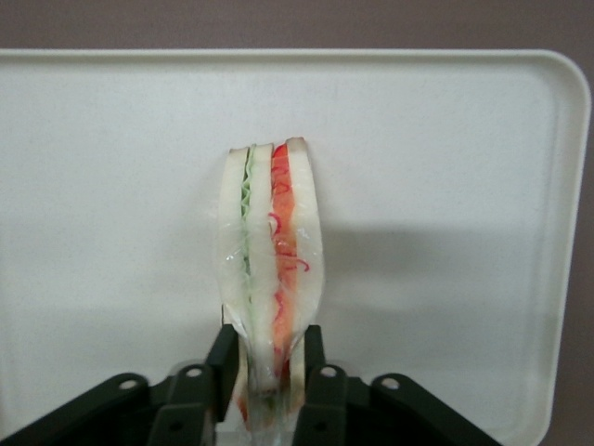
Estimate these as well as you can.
Looking at this photo, is the sandwich located at <269, 269> or pixel <364, 195> farther from where the picture was taken?
Answer:
pixel <364, 195>
Distance from camera to the cream tray located at <445, 140> minus distance to pixel <113, 393>: what is it, in centimeters? Round it. Digits only.
Answer:
11
Could you estimate how far pixel <58, 59> is from the camera, in centimeters? Round it. Digits only.
Answer:
21
What is the true 3D distance from the sandwich located at <269, 269> to pixel <78, 328>, in centimeters? Round it. Digits only.
Answer:
16
What's the distance from my viewpoint to pixel <78, 328>, in centimeters? Round it. Digits only.
Answer:
24
Tell which is farther away: pixel <207, 308> or pixel <283, 383>.
Answer:
pixel <207, 308>
Compute the depth of pixel <403, 34> in camera coordinates. Answer in centimeters. Round it. Digits only.
Answer:
21
Using depth, how far is the cream tray located at <445, 140> from pixel <403, 34>, in centimeters? Round it. Digits only.
Answer:
7
